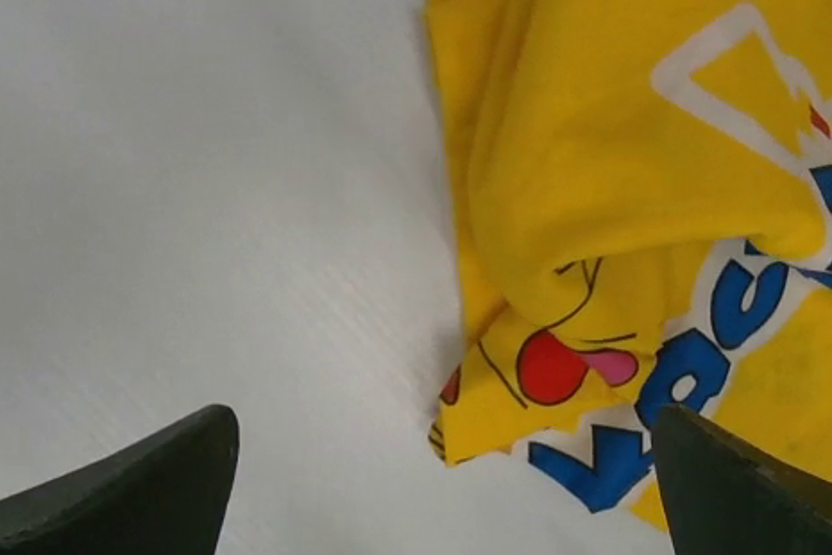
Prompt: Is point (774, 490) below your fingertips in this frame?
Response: yes

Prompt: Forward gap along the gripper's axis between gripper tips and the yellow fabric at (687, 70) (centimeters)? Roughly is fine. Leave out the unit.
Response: 13

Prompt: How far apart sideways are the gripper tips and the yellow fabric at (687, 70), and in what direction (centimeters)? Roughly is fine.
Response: right 8

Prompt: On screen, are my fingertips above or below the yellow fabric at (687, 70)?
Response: below

